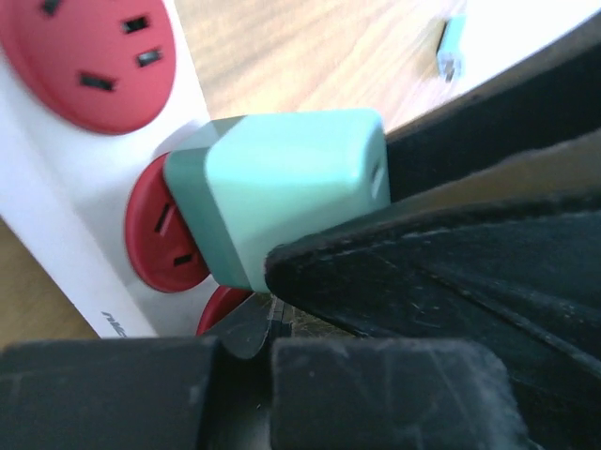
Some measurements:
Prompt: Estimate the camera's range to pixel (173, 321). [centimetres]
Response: It's about 10.0 cm away.

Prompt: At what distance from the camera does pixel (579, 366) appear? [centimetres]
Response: I'd say 5.4 cm.

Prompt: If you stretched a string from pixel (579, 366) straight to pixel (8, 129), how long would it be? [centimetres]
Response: They're about 9.8 cm apart.

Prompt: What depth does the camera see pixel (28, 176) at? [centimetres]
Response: It's about 6.6 cm away.

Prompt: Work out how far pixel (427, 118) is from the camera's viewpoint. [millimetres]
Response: 80 mm from the camera.

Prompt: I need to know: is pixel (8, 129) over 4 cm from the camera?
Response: yes

